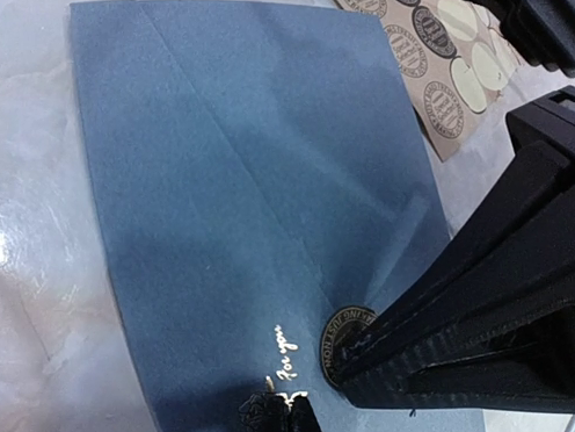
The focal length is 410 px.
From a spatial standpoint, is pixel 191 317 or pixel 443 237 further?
pixel 443 237

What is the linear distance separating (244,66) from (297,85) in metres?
0.018

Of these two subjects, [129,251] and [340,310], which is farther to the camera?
[340,310]

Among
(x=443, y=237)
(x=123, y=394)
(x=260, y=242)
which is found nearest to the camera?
(x=123, y=394)

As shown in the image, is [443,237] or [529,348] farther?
[443,237]

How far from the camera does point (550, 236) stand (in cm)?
6.8

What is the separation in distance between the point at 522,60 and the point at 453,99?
97 millimetres

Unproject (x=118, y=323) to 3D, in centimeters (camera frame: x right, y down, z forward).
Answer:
(-3.8, 2.4, 8.5)

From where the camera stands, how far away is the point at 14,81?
0.265ft

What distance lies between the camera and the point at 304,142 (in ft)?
0.384

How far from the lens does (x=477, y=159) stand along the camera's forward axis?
16.0 centimetres

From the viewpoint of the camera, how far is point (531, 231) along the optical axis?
0.236 ft

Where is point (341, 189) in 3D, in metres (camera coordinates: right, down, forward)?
(0.016, -0.008, 0.120)

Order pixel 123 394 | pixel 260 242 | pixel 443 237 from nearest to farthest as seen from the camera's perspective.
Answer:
pixel 123 394 < pixel 260 242 < pixel 443 237

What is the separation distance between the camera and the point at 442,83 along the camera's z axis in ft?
0.514

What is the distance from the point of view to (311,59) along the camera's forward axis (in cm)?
12.4

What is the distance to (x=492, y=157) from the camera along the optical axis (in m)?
0.167

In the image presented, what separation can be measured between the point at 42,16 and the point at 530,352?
157 mm

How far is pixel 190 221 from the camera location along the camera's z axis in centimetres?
9.7

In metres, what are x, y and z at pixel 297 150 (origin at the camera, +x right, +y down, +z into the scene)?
(0.003, -0.019, 0.115)

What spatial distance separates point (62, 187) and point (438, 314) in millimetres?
88

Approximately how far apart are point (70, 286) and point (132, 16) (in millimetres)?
73

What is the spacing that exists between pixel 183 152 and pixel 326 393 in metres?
0.074
